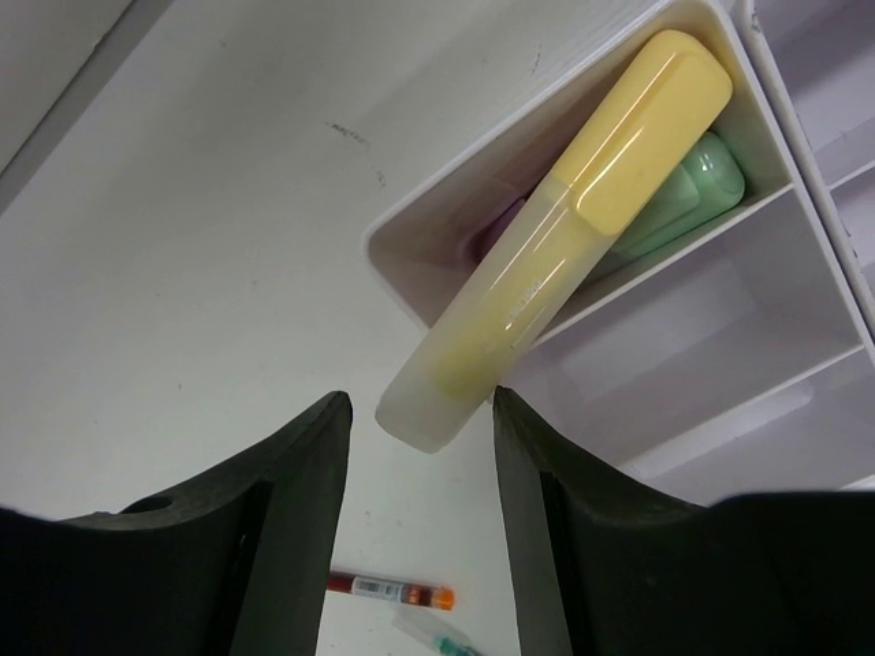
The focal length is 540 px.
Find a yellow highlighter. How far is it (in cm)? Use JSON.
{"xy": [673, 89], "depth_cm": 11.8}
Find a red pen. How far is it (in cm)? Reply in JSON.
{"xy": [362, 586], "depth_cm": 30.7}
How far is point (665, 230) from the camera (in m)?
0.155
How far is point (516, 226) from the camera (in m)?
0.136
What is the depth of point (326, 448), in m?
0.118
